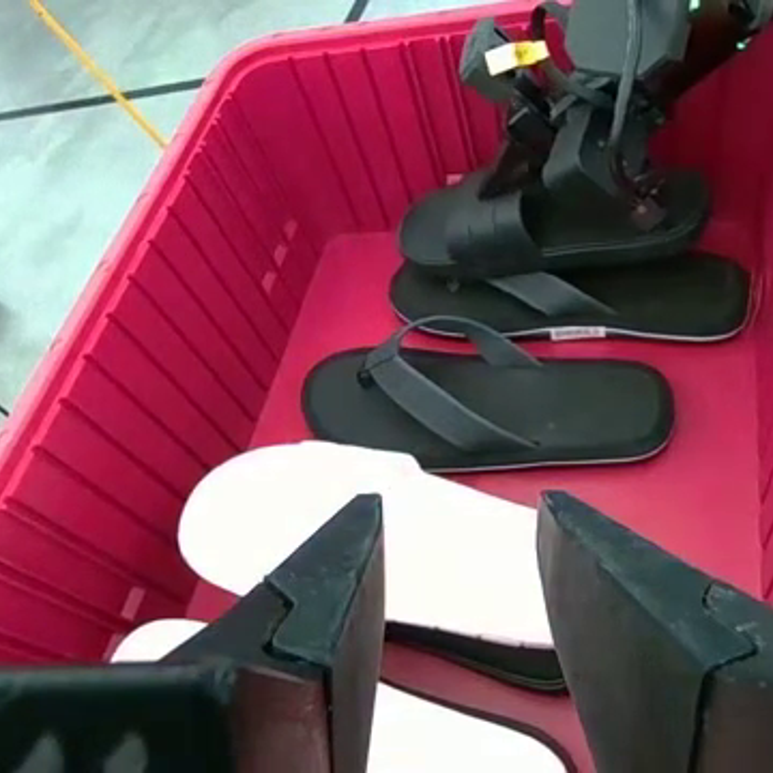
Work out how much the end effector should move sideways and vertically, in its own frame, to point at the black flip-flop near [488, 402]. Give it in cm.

right 6.0 centimeters / down 13.6 centimeters

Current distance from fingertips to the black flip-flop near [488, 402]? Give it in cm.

around 43.4 centimeters

